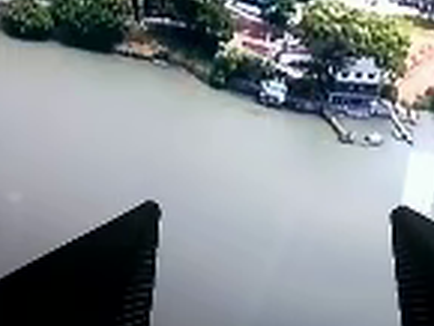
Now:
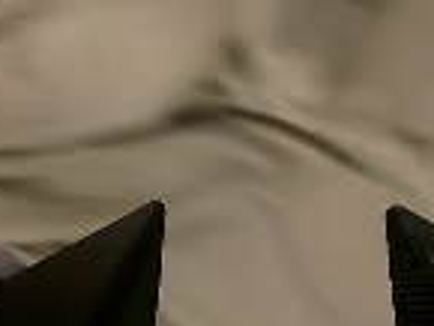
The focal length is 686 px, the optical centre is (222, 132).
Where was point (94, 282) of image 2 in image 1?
on the gripper
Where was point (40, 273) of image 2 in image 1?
on the gripper
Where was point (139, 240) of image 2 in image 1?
on the gripper
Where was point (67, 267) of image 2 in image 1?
on the gripper
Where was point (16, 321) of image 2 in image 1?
on the gripper
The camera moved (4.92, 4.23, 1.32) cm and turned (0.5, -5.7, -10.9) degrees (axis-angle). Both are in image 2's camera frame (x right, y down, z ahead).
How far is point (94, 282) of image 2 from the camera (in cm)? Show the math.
Match in image 1: it moves with the camera, so can't triangulate
Depth by eye ≈ 13.1 cm
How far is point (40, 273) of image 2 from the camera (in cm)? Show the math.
Match in image 1: it moves with the camera, so can't triangulate
Depth by eye ≈ 12.8 cm
